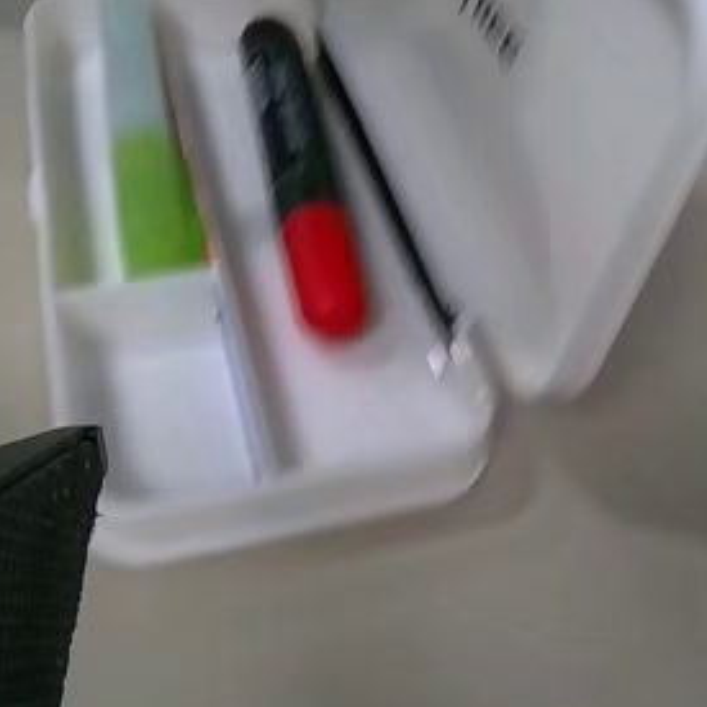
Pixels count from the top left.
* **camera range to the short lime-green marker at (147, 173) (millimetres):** 248
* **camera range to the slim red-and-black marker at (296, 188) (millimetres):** 250
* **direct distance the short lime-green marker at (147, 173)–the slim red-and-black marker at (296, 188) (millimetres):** 37
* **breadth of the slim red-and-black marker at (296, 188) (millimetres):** 17
